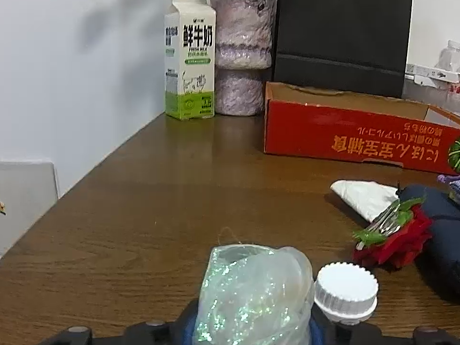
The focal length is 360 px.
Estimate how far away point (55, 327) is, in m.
0.171
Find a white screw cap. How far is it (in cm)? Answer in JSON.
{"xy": [346, 288], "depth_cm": 19.6}
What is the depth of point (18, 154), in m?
0.828
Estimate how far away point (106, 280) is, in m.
0.214
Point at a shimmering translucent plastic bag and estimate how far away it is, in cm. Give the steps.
Location: (256, 292)
Edges: (196, 323), (307, 325)
Size in pixels = sqrt((307 - 196)^2 + (325 - 323)^2) = 111 px
Physical size ≈ 3.9 cm
Depth = focal length * physical size / size in pixels = 360 * 3.9 / 111 = 12.6 cm
